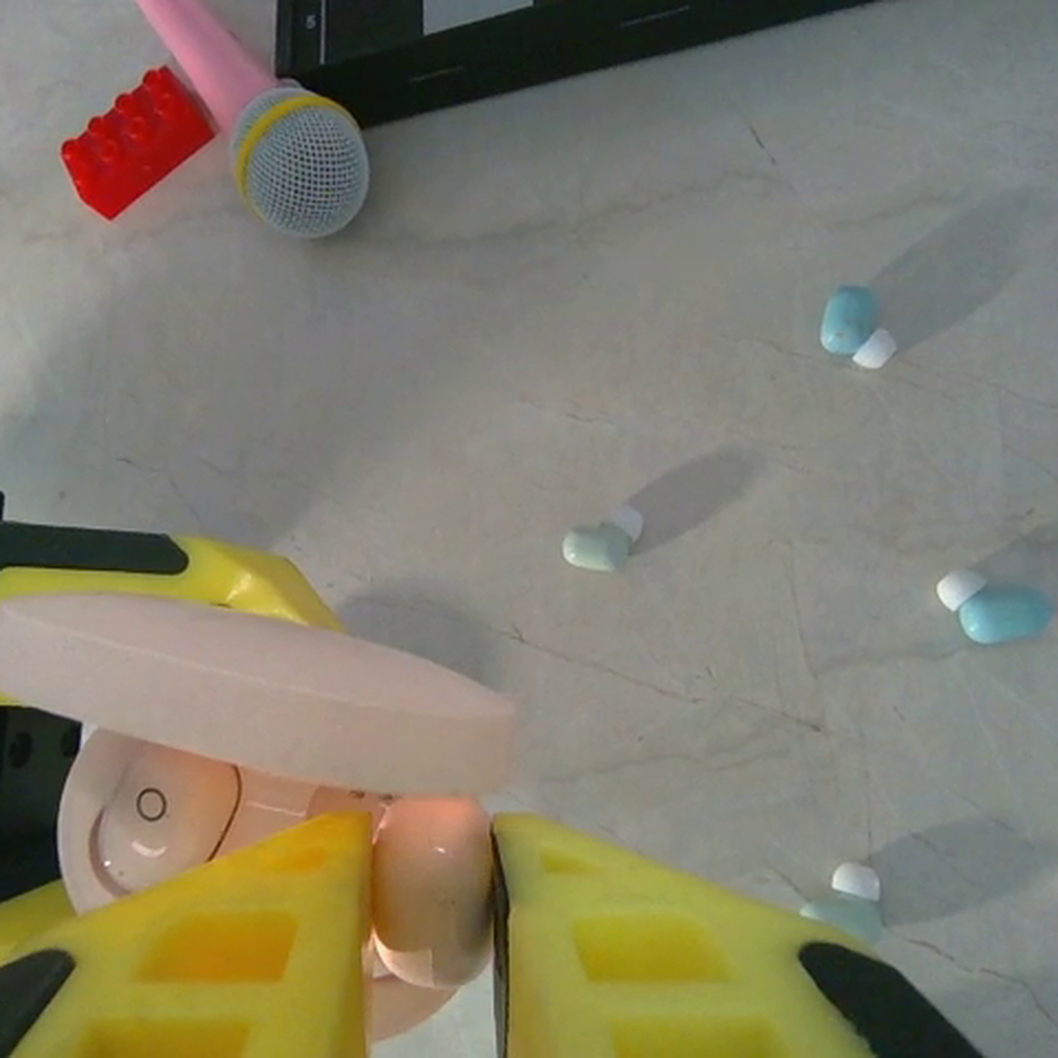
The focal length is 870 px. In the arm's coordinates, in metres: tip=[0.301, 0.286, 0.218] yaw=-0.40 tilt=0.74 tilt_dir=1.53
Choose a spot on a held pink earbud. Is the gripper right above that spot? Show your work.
Held pink earbud: at (430, 871)
Where the gripper would land: (433, 858)
Gap right in the picture ≈ 0.001 m
Gap up in the picture ≈ -0.001 m
Picture right, in the arm's axes = (cos(yaw), sin(yaw)) = (cos(-0.40), sin(-0.40)) = (0.921, -0.389)
Picture up, in the arm's axes = (-sin(yaw), cos(yaw)) = (0.389, 0.921)
Move = gap right · picture right + gap up · picture up = 0.001 · (0.921, -0.389) + (-0.001) · (0.389, 0.921) = (0.001, -0.001) m
New position = tip + move = (0.301, 0.286) + (0.001, -0.001) = (0.302, 0.285) m
Length of the move = √(0.001² + (-0.001)²) = 0.001 m
Lined up (within 0.02 m)? 0.001 < 0.02, so yes
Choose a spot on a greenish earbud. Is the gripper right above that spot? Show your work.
Greenish earbud: at (600, 549)
Where the gripper would land: (433, 858)
Gap right in the picture ≈ -0.003 m
Gap up in the picture ≈ 0.071 m
Picture right, in the arm's axes = (cos(yaw), sin(yaw)) = (cos(-0.40), sin(-0.40)) = (0.921, -0.389)
Picture up, in the arm's axes = (-sin(yaw), cos(yaw)) = (0.389, 0.921)
Move = gap right · picture right + gap up · picture up = -0.003 · (0.921, -0.389) + 0.071 · (0.389, 0.921) = (0.025, 0.067) m
New position = tip + move = (0.301, 0.286) + (0.025, 0.067) = (0.326, 0.353) m
Length of the move = √(0.025² + 0.067²) = 0.072 m
Lined up (within 0.02 m)? 0.072 ≥ 0.02, so no
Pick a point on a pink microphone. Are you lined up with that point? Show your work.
Pink microphone: at (278, 137)
Where the gripper would land: (433, 858)
Gap right in the picture ≈ -0.103 m
Gap up in the picture ≈ 0.221 m
Picture right, in the arm's axes = (cos(yaw), sin(yaw)) = (cos(-0.40), sin(-0.40)) = (0.921, -0.389)
Picture up, in the arm's axes = (-sin(yaw), cos(yaw)) = (0.389, 0.921)
Move = gap right · picture right + gap up · picture up = -0.103 · (0.921, -0.389) + 0.221 · (0.389, 0.921) = (-0.009, 0.244) m
New position = tip + move = (0.301, 0.286) + (-0.009, 0.244) = (0.292, 0.530) m
Length of the move = √((-0.009)² + 0.244²) = 0.244 m
Lined up (within 0.02 m)? 0.244 ≥ 0.02, so no
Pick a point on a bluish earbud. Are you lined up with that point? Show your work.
Bluish earbud: at (849, 325)
Where the gripper would land: (433, 858)
Gap right in the picture ≈ 0.078 m
Gap up in the picture ≈ 0.134 m
Picture right, in the arm's axes = (cos(yaw), sin(yaw)) = (cos(-0.40), sin(-0.40)) = (0.921, -0.389)
Picture up, in the arm's axes = (-sin(yaw), cos(yaw)) = (0.389, 0.921)
Move = gap right · picture right + gap up · picture up = 0.078 · (0.921, -0.389) + 0.134 · (0.389, 0.921) = (0.124, 0.093) m
New position = tip + move = (0.301, 0.286) + (0.124, 0.093) = (0.425, 0.379) m
Length of the move = √(0.124² + 0.093²) = 0.155 m
Lined up (within 0.02 m)? 0.155 ≥ 0.02, so no
